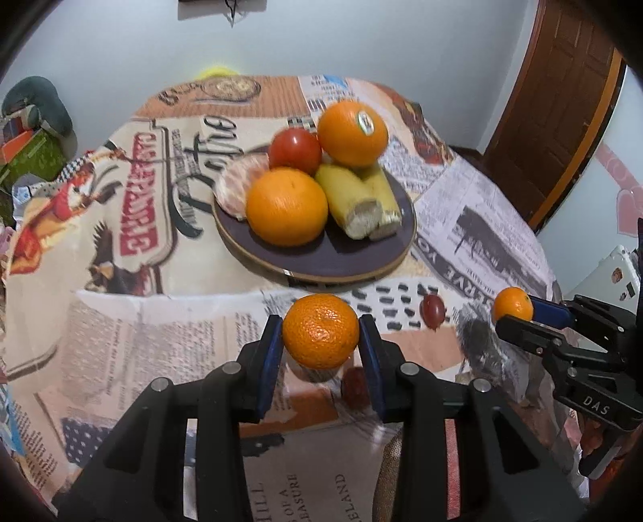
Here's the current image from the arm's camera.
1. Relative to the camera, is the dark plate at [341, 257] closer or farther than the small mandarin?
Farther
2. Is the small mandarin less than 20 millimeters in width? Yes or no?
No
